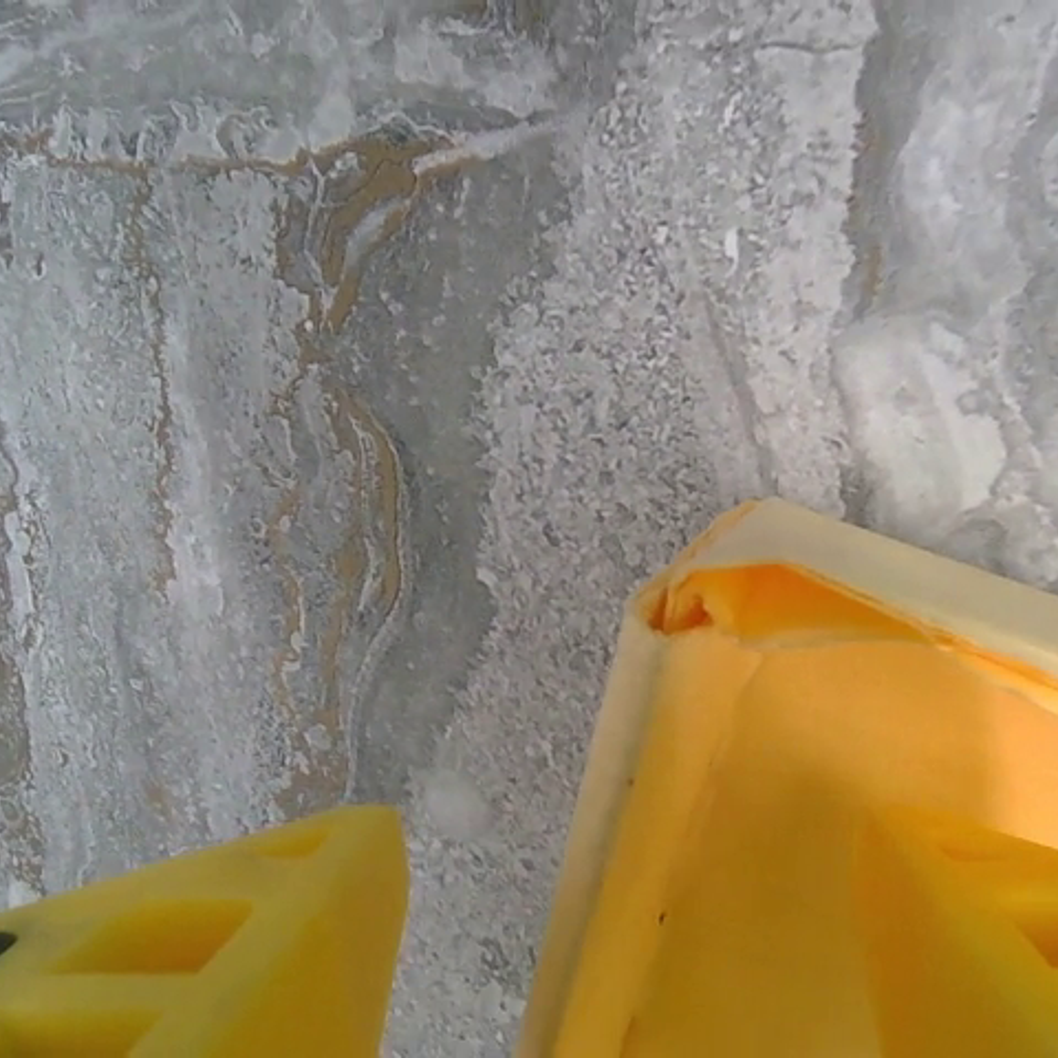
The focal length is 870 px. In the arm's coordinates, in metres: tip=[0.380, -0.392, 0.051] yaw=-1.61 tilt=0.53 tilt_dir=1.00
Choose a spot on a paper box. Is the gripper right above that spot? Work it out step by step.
Paper box: at (781, 730)
Going straight down, the gripper lands at: (713, 762)
Error right in the image ≈ 0.009 m
Error up in the image ≈ 0.005 m
Image right, in the arm's axes = (cos(yaw), sin(yaw)) = (cos(-1.61), sin(-1.61)) = (-0.039, -0.999)
Image up, in the arm's axes = (-sin(yaw), cos(yaw)) = (0.999, -0.039)
Move = error right · image right + error up · image up = 0.009 · (-0.039, -0.999) + 0.005 · (0.999, -0.039) = (0.005, -0.009) m
Goal = tip + move = (0.380, -0.392) + (0.005, -0.009) = (0.385, -0.401) m
Length of the move = √(0.005² + (-0.009)²) = 0.010 m
Lined up (within 0.02 m)? 0.010 < 0.02, so yes
